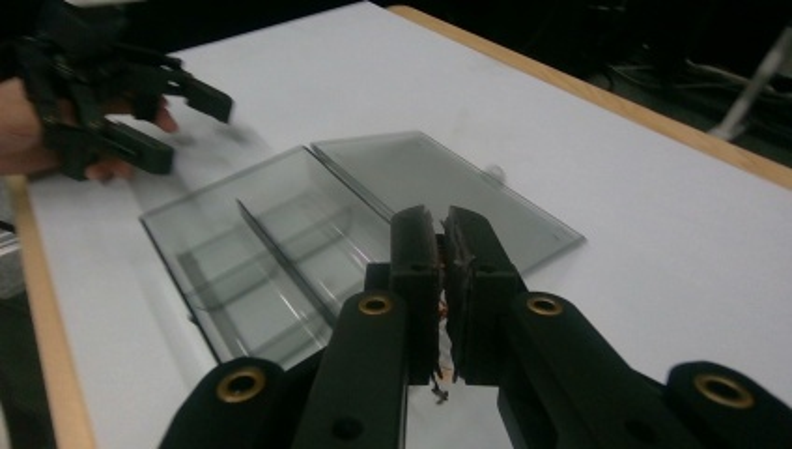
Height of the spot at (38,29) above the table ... 12.6 cm
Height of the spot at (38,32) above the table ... 12.4 cm
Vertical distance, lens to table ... 22.8 cm
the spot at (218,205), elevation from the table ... 3.0 cm
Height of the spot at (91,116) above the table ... 8.9 cm
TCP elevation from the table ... 14.3 cm
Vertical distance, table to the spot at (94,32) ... 11.7 cm
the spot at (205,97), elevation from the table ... 5.4 cm
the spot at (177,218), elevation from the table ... 3.6 cm
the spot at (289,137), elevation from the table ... 0.0 cm
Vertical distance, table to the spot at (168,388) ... 0.0 cm
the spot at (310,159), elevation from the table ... 4.1 cm
